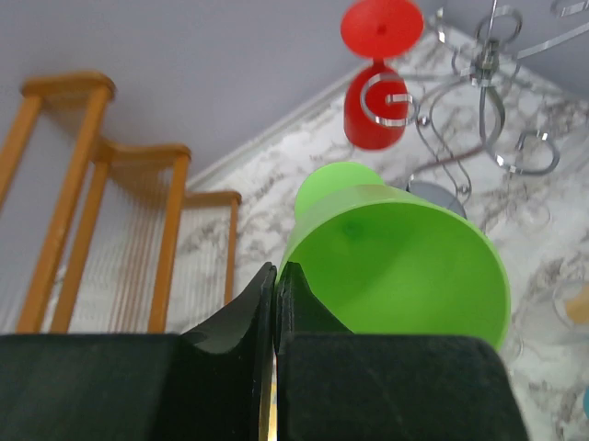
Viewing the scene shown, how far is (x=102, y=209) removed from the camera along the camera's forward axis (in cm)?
59.1

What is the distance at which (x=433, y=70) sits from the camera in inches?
29.70

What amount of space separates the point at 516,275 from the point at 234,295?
443mm

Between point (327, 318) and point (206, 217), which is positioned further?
point (206, 217)

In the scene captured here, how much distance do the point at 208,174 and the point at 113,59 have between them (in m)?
0.28

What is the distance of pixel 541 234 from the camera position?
1.875ft

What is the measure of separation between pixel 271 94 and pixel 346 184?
1.557ft

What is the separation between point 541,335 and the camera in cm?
50.7

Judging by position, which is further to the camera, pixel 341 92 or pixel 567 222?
pixel 341 92

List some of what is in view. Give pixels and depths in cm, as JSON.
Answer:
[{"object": "slatted wooden rack", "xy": [64, 87], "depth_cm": 41.0}]

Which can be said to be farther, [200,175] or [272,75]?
[200,175]

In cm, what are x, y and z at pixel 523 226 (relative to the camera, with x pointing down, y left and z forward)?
(0.2, -36.6, 58.1)

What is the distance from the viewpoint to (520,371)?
49.1 cm

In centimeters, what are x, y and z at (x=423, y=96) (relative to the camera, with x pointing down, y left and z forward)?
(-25.9, -25.4, 72.4)

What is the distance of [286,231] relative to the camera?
62.7cm

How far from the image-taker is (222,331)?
7.8cm

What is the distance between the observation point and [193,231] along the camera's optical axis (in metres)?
0.65
